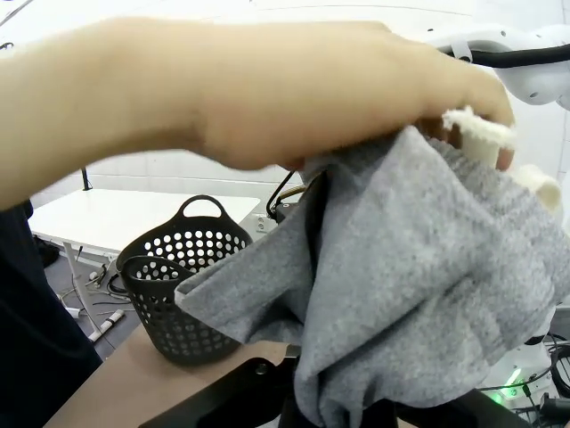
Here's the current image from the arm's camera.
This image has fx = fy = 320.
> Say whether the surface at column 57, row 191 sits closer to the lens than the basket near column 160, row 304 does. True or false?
false
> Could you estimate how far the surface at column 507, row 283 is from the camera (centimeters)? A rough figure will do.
6 cm
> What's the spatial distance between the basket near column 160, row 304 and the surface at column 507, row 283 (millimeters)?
463 mm
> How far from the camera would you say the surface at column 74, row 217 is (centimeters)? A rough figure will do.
122 cm
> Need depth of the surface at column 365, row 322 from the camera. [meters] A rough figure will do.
0.07 m
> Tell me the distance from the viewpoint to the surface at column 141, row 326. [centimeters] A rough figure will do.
61 cm
